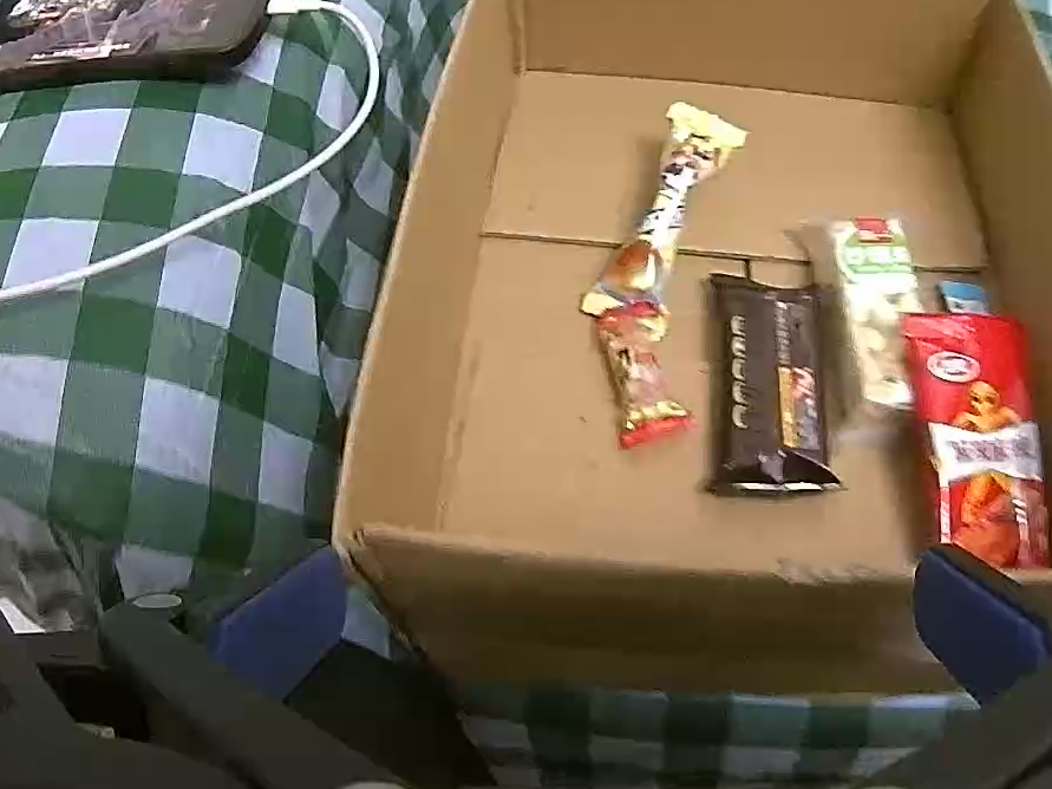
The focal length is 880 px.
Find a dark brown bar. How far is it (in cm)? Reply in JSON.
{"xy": [770, 393], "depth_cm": 36.6}
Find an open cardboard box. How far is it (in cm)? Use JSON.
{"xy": [449, 210], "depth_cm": 36.5}
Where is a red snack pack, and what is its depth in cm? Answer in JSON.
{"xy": [986, 447], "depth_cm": 34.1}
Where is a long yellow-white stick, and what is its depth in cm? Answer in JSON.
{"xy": [673, 199], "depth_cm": 40.3}
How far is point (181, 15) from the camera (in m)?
0.317
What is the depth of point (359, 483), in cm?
25.6
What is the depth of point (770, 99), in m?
0.495
